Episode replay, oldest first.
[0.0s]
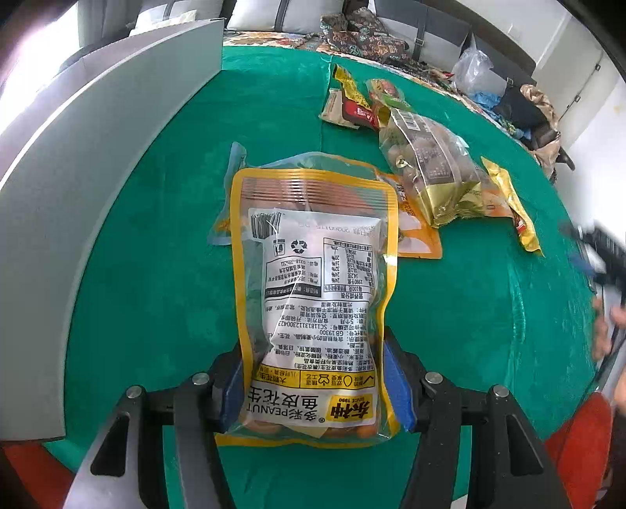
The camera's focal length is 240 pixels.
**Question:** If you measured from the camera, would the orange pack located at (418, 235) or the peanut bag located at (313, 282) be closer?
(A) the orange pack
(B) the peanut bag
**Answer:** (B) the peanut bag

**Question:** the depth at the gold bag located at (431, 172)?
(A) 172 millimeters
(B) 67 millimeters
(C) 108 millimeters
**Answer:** (A) 172 millimeters

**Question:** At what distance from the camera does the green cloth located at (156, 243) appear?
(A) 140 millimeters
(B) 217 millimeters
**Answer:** (A) 140 millimeters

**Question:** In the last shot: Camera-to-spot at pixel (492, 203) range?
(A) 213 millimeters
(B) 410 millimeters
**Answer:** (A) 213 millimeters

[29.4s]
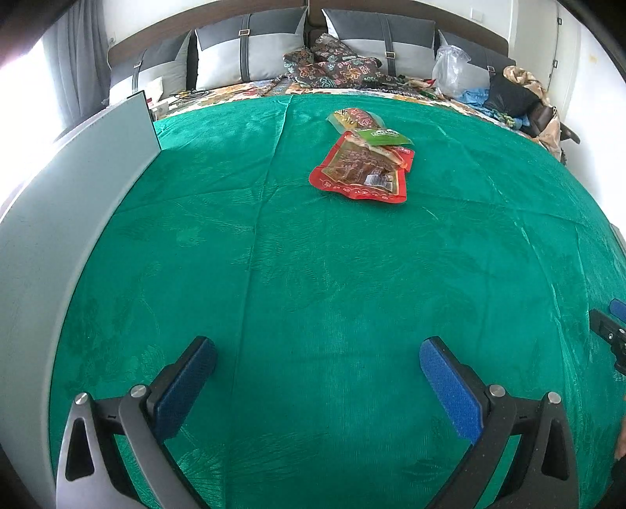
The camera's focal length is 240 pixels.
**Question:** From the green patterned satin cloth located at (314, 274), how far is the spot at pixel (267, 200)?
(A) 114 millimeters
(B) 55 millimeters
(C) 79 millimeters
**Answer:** (C) 79 millimeters

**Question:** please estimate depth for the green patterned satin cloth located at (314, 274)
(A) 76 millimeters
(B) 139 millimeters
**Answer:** (B) 139 millimeters

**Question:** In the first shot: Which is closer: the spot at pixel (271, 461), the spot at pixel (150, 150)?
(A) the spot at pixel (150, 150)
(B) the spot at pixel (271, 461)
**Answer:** (B) the spot at pixel (271, 461)

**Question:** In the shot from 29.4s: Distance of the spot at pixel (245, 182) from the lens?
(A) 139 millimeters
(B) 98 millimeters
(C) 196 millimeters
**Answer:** (C) 196 millimeters

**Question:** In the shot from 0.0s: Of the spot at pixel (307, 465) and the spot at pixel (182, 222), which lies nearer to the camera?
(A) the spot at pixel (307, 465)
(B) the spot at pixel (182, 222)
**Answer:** (A) the spot at pixel (307, 465)

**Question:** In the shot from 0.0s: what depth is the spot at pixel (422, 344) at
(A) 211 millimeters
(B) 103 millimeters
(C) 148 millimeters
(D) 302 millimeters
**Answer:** (C) 148 millimeters

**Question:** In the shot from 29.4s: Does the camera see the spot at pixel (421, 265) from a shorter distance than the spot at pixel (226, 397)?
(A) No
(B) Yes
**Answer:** (A) No

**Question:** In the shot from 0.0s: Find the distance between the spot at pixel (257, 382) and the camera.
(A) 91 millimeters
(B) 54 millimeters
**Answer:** (A) 91 millimeters

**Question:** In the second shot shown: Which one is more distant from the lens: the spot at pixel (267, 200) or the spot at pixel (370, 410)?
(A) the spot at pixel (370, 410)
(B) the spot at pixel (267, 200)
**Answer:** (B) the spot at pixel (267, 200)

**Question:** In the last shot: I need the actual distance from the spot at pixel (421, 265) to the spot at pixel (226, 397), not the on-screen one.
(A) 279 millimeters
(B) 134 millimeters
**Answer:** (B) 134 millimeters

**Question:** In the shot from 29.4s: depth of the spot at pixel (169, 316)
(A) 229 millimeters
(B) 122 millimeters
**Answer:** (B) 122 millimeters

